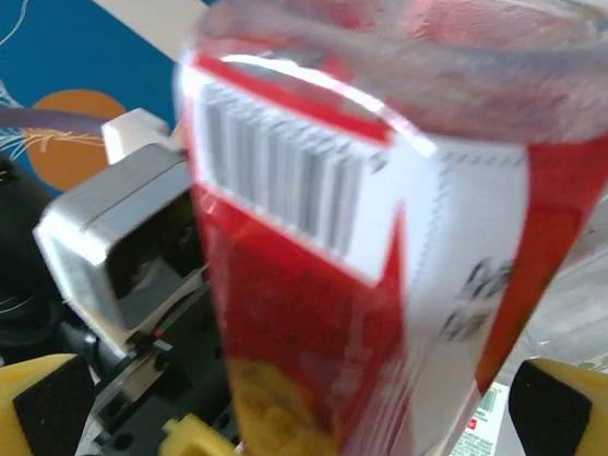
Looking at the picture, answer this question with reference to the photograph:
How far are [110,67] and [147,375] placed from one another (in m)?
0.628

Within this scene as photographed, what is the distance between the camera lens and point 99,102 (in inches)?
25.14

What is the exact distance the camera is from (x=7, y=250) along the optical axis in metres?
0.159

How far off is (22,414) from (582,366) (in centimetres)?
29.0

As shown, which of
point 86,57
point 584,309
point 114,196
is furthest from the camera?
point 86,57

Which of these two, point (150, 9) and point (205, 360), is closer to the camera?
point (205, 360)

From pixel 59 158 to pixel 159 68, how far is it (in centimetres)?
20.9

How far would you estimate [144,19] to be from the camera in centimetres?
64.7

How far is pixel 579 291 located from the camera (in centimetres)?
26.5

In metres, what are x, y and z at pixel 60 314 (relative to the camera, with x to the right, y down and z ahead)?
(-0.104, 0.037, 0.181)

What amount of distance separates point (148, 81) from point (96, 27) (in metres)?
0.101

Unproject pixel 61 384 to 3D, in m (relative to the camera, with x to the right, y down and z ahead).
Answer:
(-0.048, 0.031, 0.083)

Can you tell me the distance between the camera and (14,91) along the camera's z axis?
574 millimetres

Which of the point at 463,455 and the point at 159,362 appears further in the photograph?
the point at 463,455

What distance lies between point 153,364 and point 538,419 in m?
0.106

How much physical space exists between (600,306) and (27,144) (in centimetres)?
68.3

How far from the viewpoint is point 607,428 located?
6.8 cm

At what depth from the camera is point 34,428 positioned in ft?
0.247

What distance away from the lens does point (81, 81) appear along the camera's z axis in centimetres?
61.8

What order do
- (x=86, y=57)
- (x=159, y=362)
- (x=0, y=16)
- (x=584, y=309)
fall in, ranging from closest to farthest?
(x=159, y=362) < (x=584, y=309) < (x=0, y=16) < (x=86, y=57)

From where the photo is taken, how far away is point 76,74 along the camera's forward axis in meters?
0.613

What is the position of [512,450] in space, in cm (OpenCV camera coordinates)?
(12.5, 13.3, 25.8)

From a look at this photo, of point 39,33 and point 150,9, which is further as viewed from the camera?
point 150,9
